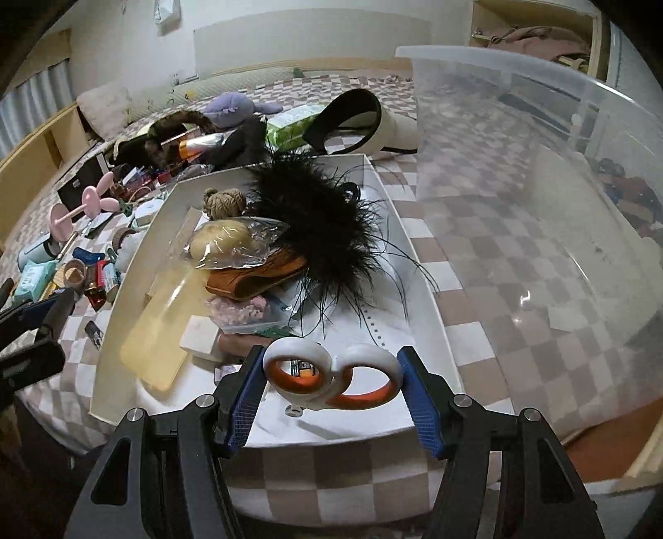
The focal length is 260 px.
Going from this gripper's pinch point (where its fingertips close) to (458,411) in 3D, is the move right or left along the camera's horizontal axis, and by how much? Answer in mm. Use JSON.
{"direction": "right", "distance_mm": 39}

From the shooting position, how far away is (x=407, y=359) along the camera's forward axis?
10.4 cm

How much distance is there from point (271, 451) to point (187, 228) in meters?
0.240

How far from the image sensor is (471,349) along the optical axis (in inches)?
7.40

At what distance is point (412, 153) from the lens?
0.411 meters

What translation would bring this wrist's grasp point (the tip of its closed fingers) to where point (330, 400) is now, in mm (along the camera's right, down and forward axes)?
(-3, 18, -16)

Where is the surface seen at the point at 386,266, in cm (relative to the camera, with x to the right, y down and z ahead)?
(5.1, -1.8, 24.4)

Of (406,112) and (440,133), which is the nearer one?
(440,133)

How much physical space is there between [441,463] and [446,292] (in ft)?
0.501

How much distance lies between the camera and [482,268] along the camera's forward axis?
192 millimetres

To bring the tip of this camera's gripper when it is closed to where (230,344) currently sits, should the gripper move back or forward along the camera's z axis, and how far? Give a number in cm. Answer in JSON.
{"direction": "forward", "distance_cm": 4.2}

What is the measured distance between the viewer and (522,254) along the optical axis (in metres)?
0.136

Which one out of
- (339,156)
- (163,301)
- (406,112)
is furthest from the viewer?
(406,112)

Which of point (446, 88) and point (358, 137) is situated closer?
point (446, 88)

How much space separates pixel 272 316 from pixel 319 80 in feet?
3.468

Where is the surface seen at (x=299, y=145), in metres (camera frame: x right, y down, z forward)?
(-0.066, -0.267, 0.434)

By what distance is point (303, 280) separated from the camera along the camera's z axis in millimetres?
219

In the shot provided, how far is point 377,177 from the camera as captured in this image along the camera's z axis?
265 mm

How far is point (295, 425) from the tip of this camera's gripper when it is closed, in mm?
76

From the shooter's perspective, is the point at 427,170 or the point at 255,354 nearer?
the point at 255,354

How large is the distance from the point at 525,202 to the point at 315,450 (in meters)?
0.215

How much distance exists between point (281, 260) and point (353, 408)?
14.1 centimetres

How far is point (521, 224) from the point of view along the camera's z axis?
129mm

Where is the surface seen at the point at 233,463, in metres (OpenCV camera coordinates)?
(-0.076, 0.135, 0.149)

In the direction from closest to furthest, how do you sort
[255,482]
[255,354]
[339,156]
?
[255,354], [255,482], [339,156]

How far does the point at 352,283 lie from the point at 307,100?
0.713 m

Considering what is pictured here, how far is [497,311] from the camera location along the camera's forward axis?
0.196m
